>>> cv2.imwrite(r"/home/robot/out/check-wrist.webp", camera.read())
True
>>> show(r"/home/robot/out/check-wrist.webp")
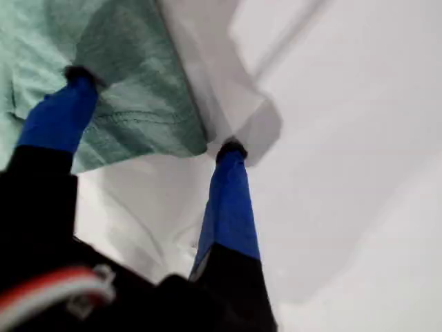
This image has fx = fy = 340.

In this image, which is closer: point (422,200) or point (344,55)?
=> Point (344,55).
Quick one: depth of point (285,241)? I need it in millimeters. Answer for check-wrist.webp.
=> 221mm.
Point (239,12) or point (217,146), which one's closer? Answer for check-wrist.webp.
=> Point (239,12).
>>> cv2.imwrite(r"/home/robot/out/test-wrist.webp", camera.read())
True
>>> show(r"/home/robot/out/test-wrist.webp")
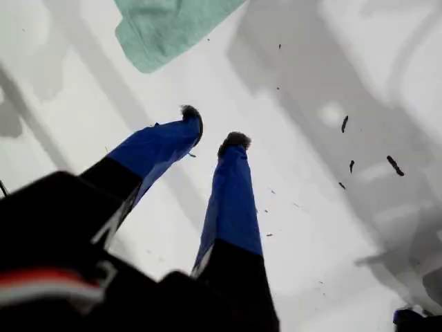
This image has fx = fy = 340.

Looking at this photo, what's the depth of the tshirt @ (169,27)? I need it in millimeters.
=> 218mm.
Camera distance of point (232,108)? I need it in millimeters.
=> 227mm.
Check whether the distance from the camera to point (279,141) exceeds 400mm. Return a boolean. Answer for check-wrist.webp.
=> False
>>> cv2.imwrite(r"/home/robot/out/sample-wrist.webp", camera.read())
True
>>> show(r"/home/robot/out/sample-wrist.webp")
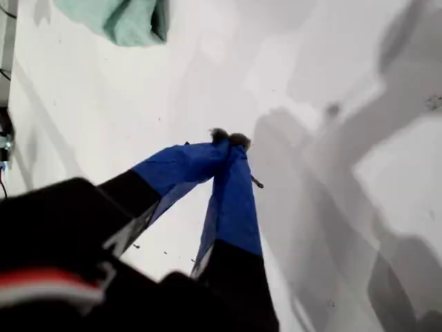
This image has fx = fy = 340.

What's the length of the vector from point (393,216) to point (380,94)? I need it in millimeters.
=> 56mm.
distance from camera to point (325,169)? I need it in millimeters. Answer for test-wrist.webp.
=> 217mm.
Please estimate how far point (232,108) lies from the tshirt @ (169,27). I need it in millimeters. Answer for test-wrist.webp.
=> 65mm.
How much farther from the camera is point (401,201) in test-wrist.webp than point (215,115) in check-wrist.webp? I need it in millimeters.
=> 41mm.
